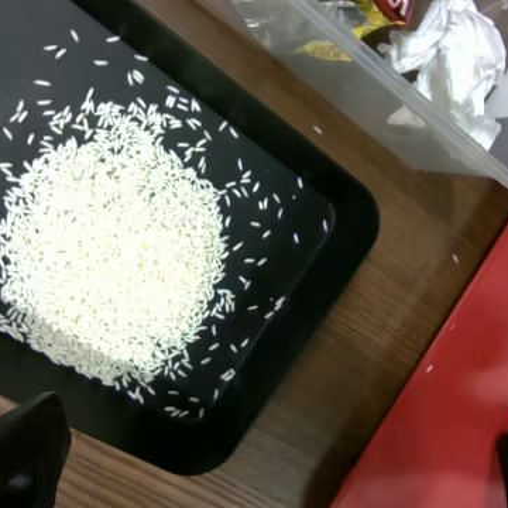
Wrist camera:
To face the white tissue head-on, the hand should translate 83 millimetres to the right and 65 millimetres up.
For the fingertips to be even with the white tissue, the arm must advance 189 millimetres.
